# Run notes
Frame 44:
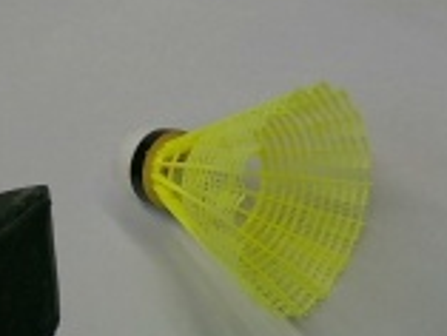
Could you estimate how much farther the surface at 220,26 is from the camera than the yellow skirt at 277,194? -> 7.3 cm.
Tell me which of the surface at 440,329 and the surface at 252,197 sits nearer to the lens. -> The surface at 440,329.
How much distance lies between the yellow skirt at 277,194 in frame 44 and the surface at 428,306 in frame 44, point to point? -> 6.1 cm.
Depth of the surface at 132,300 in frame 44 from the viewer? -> 19.3 cm.
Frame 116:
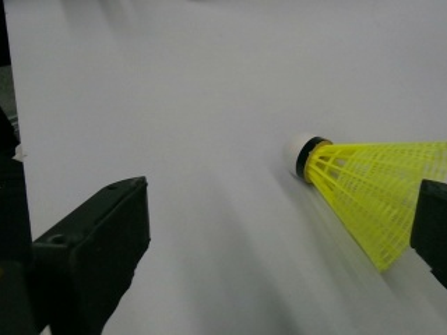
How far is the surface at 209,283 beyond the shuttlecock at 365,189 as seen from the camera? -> 2.7 cm.
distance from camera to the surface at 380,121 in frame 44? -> 22.6 cm.
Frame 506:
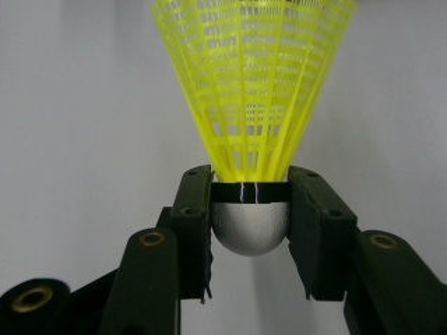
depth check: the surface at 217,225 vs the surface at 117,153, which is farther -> The surface at 117,153.
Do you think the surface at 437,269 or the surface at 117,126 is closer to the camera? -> The surface at 437,269.
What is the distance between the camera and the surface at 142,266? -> 6.1 cm.
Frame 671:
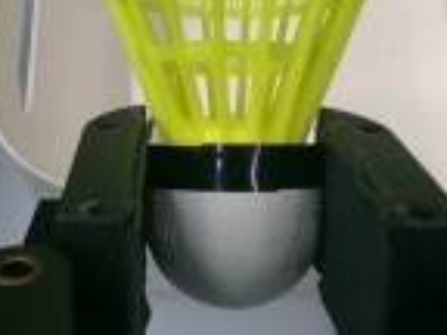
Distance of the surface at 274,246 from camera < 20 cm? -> Yes.
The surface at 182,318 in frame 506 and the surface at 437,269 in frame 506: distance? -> 11.7 cm.
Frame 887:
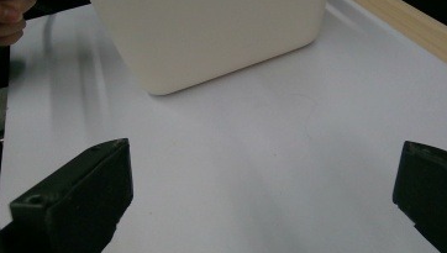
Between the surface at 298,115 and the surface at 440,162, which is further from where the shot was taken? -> The surface at 298,115.
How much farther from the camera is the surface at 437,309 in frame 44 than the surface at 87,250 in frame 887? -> 10.7 cm.
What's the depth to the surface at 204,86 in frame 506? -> 8.7 cm.
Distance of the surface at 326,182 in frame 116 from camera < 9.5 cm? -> No.
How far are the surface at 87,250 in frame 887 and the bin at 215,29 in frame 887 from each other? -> 24.2 cm.
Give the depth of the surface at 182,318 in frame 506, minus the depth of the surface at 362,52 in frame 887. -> -19.5 cm.
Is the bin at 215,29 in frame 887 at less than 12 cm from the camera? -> No.
